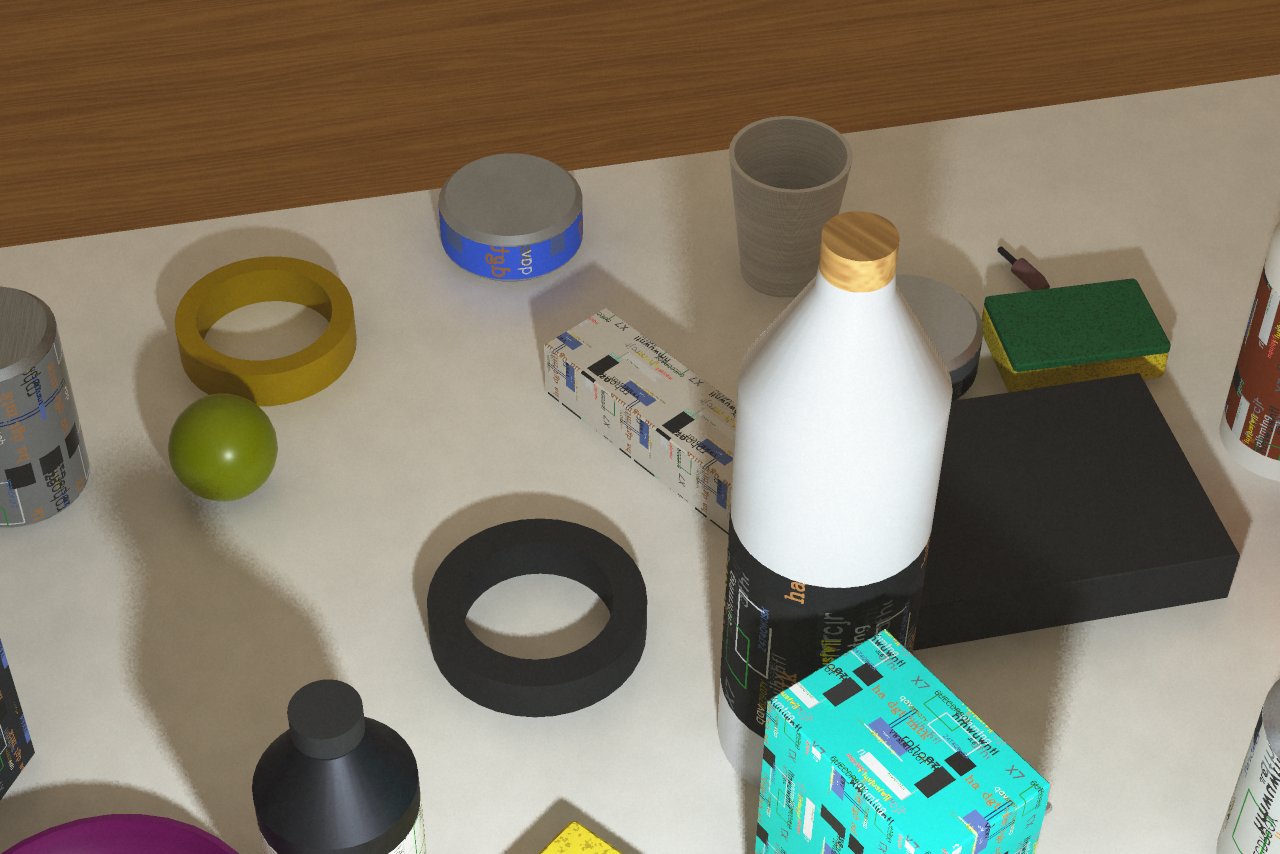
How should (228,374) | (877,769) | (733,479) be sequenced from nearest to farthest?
1. (877,769)
2. (733,479)
3. (228,374)

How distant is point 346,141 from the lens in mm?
2388

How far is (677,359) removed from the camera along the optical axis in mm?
1255

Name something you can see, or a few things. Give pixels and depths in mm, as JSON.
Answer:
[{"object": "bottle", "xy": [337, 781], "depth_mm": 886}]

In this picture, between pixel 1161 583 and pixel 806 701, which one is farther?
pixel 1161 583

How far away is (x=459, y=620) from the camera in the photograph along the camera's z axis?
108.6 cm

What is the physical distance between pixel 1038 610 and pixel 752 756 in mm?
175

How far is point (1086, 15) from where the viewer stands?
2.571 metres

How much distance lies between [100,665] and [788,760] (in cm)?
38.8

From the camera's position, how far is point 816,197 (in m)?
1.231

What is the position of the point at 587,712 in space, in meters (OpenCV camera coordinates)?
(-0.026, 0.139, 1.077)

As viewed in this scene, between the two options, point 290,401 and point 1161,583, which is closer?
point 1161,583

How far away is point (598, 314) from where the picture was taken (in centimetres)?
122.6

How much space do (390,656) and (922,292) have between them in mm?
371

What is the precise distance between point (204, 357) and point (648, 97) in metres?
1.300

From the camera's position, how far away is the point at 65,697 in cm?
108.0

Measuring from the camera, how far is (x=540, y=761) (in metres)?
1.056

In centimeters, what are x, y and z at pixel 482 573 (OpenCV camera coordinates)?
(-8.0, 7.4, 112.0)
